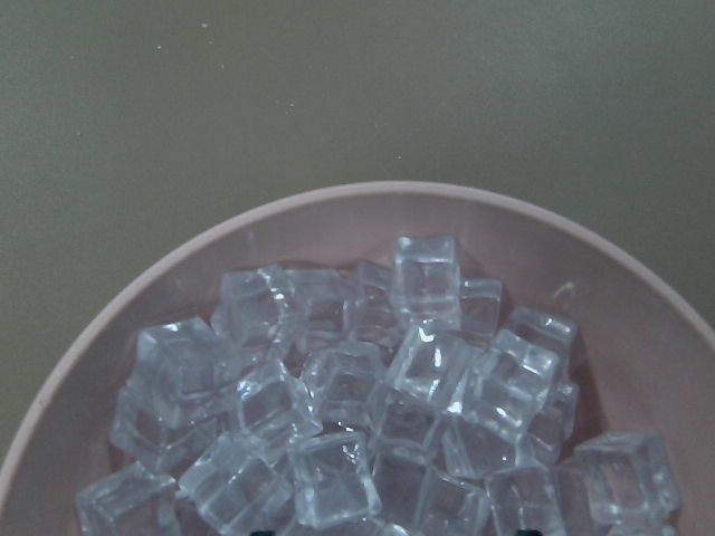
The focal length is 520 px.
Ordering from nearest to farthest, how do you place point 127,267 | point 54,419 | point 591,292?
point 54,419 < point 591,292 < point 127,267

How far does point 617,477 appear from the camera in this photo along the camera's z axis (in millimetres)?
163

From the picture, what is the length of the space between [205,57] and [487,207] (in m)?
0.187

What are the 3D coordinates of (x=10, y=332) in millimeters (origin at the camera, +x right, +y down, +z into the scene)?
(-154, 27, 230)

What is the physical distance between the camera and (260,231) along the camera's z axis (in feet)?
0.484

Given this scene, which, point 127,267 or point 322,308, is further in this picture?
point 127,267

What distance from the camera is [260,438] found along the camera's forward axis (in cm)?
16.1

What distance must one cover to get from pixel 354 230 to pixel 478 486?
94mm

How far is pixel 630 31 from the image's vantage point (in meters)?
0.272

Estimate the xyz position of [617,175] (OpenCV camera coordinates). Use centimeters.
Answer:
(12.7, -4.7, 25.4)

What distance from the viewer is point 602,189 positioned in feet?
0.826

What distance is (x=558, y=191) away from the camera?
0.251 metres

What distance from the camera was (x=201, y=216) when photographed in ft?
0.801

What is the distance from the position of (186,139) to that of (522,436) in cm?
19.9

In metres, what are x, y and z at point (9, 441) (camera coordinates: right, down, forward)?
(-0.148, 0.073, 0.220)

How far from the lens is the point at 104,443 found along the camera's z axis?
0.156 m

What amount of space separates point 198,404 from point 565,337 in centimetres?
12.0

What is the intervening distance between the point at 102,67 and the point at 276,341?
0.615 ft

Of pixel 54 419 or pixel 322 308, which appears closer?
pixel 54 419

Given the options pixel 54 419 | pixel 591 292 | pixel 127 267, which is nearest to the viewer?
pixel 54 419

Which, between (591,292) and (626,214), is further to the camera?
(626,214)

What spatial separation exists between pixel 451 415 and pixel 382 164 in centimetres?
13.2

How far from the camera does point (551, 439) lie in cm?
18.3
